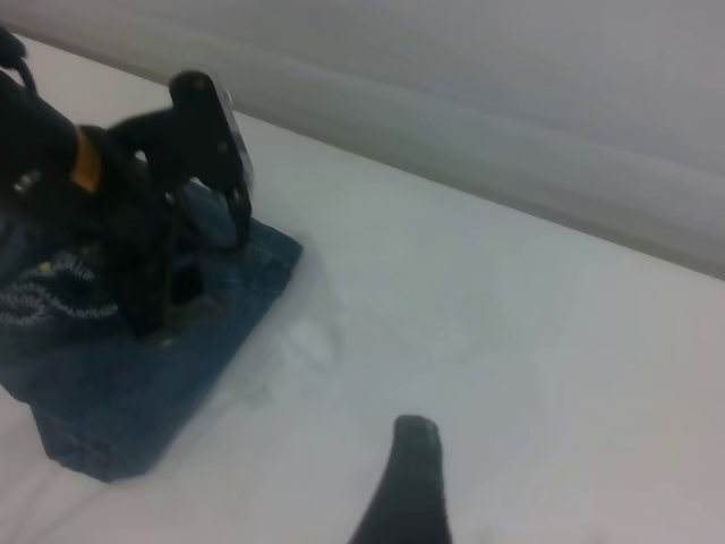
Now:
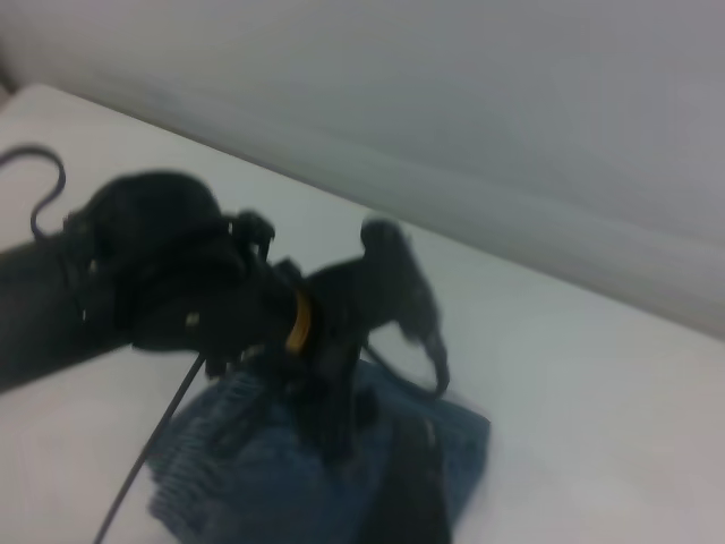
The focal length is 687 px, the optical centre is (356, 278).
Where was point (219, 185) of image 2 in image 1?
[81, 98]
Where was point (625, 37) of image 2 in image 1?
out of view
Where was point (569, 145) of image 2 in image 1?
[468, 42]
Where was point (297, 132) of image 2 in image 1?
[169, 32]
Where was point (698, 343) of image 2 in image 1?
[605, 254]
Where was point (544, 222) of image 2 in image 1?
[447, 130]
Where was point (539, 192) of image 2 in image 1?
[440, 96]
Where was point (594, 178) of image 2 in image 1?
[496, 79]
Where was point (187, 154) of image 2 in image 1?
[42, 63]
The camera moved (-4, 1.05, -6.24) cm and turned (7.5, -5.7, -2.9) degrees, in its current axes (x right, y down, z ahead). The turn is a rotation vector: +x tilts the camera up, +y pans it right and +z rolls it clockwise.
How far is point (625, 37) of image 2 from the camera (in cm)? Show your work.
Match in image 1: out of view, so can't triangulate
Depth ≈ 53.3 cm
